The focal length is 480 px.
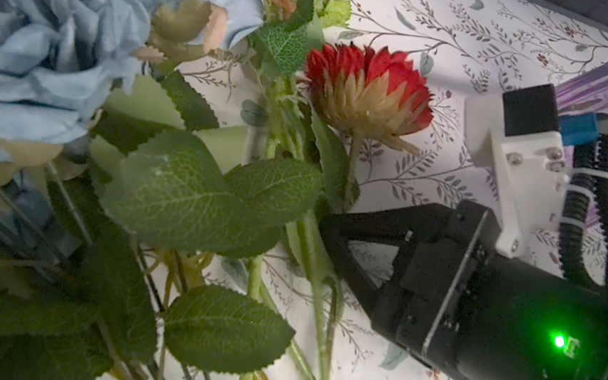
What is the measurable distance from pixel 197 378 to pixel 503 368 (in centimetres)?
14.0

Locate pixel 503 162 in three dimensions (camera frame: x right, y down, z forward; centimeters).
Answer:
(10.1, -1.4, 24.5)

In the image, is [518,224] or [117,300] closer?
[117,300]

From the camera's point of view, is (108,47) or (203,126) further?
(203,126)

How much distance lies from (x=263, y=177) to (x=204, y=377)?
0.11 meters

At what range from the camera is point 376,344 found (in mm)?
294

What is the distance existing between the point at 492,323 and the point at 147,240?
147 millimetres

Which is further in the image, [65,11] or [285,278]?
[285,278]

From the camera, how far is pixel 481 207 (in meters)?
0.21

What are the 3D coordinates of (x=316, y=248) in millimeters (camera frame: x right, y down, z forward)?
(7, 31, 280)

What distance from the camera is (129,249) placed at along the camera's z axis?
0.15 m

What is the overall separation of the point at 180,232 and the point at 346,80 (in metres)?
0.19

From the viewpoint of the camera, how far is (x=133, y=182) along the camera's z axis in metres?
0.13

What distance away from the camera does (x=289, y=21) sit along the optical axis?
265 mm

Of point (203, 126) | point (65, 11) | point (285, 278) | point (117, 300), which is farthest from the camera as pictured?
point (285, 278)

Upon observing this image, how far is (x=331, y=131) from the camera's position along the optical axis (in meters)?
0.31

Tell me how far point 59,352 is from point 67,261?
0.03m

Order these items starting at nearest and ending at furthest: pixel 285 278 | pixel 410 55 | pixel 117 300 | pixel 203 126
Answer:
pixel 117 300 < pixel 203 126 < pixel 285 278 < pixel 410 55

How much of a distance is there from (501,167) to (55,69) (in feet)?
0.68

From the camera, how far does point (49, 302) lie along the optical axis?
152 mm

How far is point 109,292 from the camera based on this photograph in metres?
0.16

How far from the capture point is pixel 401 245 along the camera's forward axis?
0.846 ft

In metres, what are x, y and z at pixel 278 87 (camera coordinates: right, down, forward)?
(-0.016, -0.058, 0.281)
